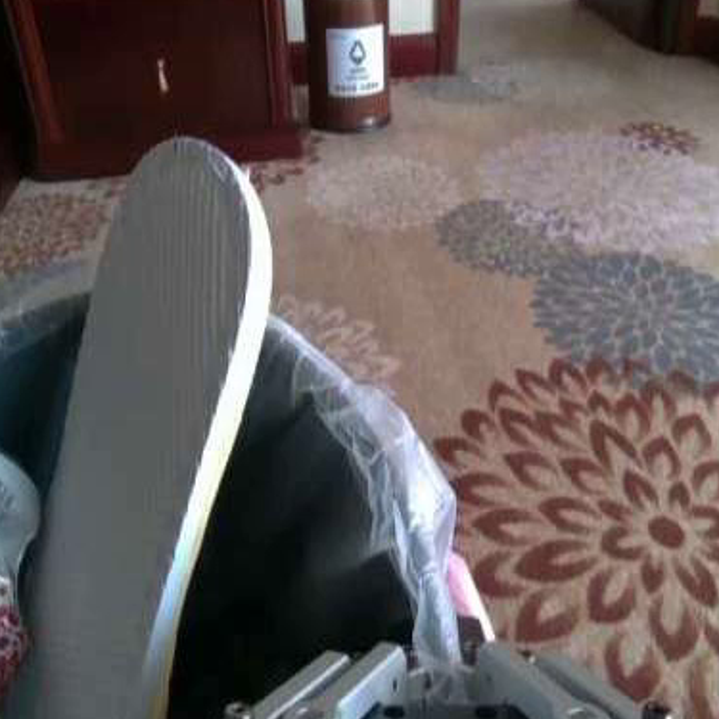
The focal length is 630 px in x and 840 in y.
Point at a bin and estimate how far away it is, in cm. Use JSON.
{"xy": [355, 102], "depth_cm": 157.2}
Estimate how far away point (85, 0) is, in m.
1.298
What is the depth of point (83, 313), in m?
0.239
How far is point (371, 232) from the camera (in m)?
1.218
